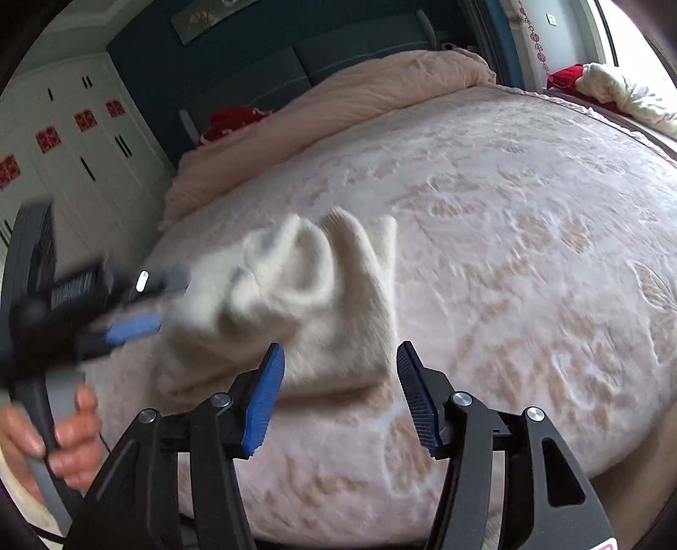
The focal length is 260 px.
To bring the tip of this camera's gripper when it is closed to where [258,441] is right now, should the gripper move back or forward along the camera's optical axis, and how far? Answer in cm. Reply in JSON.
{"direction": "back", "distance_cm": 6.0}

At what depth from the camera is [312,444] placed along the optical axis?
17.6cm

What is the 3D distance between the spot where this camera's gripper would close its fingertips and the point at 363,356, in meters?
0.059

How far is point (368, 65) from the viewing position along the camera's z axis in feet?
3.292

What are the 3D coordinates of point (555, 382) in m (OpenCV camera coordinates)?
(0.152, 0.070, 0.128)

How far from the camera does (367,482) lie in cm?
14.1

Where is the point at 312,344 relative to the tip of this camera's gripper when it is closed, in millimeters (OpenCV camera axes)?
(-24, 13, 81)

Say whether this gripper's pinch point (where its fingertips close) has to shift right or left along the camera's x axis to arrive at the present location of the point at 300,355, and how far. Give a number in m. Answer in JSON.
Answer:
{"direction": "left", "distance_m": 0.034}

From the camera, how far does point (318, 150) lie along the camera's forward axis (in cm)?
80.1

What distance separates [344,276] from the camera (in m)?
0.244

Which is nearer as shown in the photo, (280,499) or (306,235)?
(280,499)

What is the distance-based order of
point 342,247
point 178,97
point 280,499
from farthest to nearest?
point 178,97
point 342,247
point 280,499

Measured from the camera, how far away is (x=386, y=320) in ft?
0.631

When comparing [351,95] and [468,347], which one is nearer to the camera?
[468,347]

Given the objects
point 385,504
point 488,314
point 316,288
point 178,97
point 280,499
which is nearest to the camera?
point 385,504

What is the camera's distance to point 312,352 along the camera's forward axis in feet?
0.675

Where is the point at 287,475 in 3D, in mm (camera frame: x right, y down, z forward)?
(-42, 150, 161)

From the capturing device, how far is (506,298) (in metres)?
0.194

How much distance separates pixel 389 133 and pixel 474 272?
616 millimetres

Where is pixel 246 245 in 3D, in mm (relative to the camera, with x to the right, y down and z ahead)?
(-116, -47, 305)

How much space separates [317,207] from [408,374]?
1.358 ft

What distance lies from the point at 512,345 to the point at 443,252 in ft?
0.427

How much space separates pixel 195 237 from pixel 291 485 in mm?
735

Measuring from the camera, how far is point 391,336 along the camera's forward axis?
186 mm

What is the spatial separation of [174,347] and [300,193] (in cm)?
43.5

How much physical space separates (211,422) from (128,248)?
72.15 inches

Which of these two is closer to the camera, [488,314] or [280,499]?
[280,499]
